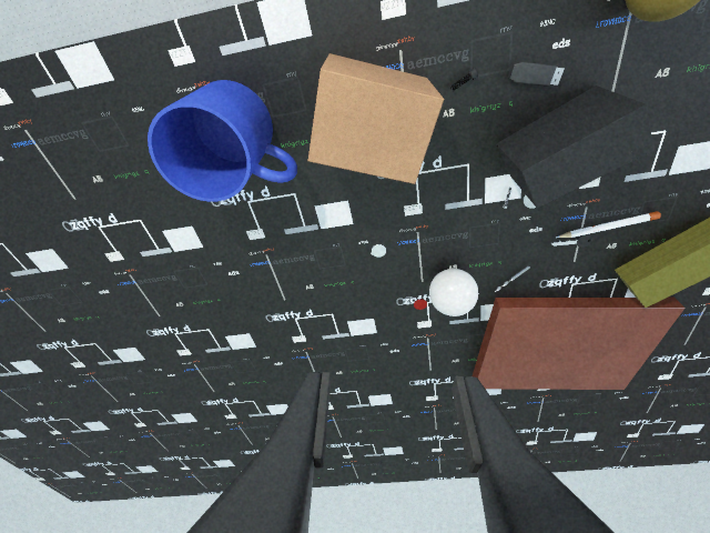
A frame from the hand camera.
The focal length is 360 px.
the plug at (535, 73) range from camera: 0.33 meters
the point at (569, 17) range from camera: 0.31 meters
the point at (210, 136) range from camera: 0.37 meters
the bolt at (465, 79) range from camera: 0.34 meters
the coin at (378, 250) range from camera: 0.46 meters
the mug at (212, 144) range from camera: 0.38 meters
